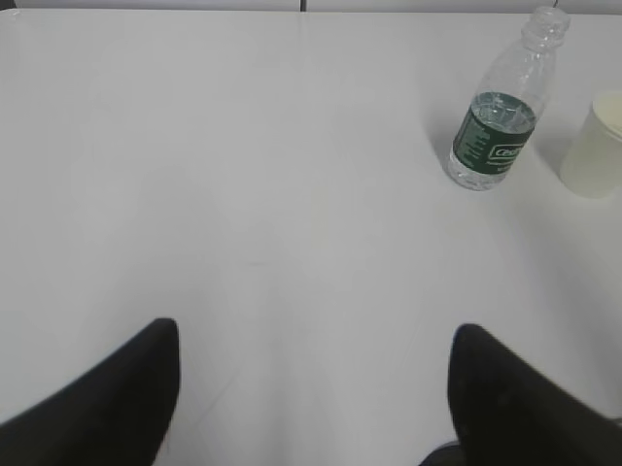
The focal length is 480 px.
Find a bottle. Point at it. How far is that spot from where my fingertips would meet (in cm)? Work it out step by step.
Where the fingertips would meet: pixel (321, 358), depth ≈ 12.0 cm
Bottle: pixel (498, 120), depth ≈ 41.3 cm
Ahead = object depth − fingertip depth = 41.3 − 12.0 = 29.3 cm
Right of the fingertips ≈ 15.8 cm
Down from the fingertips ≈ -11.8 cm
Distance = √(ahead² + right² + down²) = √(29.3² + 15.8² + (-11.8)²) = 35.3 cm
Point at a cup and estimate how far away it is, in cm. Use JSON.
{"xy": [595, 148], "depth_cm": 43.9}
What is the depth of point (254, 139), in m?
0.495
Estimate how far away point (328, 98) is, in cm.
54.8
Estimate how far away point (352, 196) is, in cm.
45.6
